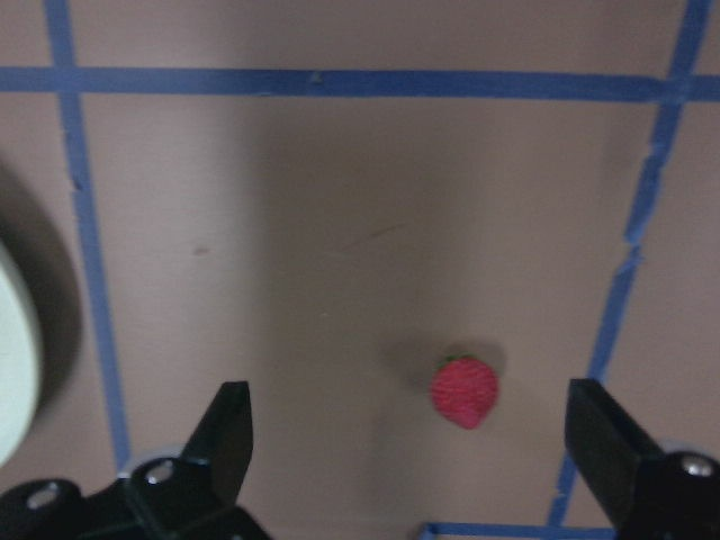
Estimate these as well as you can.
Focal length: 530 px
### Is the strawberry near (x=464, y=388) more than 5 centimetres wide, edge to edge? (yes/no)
No.

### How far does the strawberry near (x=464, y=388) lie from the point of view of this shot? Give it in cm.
25 centimetres.

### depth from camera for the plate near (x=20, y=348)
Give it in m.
0.26 metres.

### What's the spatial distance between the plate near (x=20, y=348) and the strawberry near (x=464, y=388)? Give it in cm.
22 centimetres.

